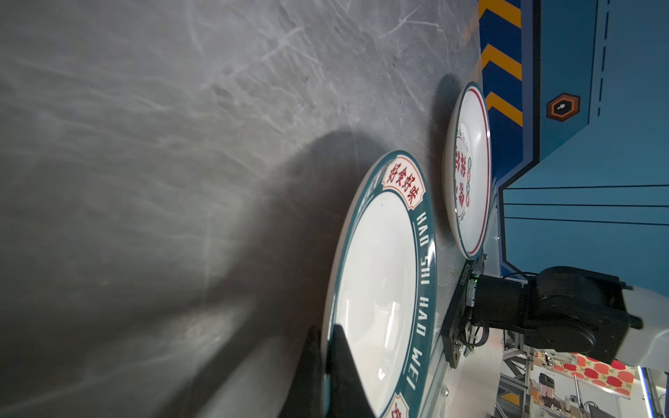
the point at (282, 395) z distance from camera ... 11.2 centimeters
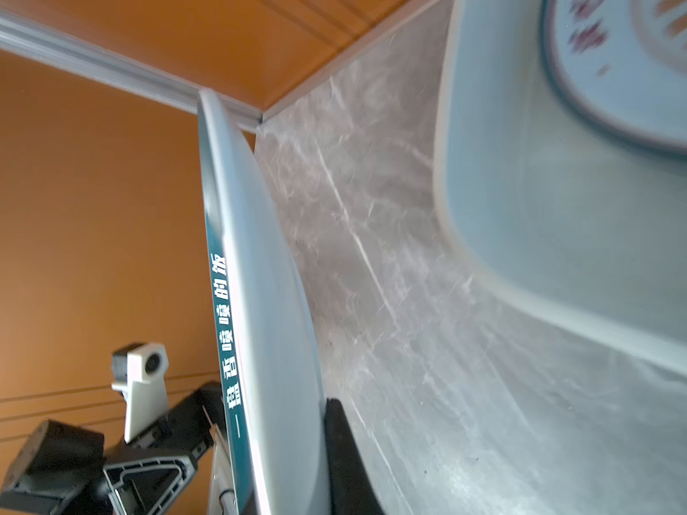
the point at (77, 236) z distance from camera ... 52.4 centimeters
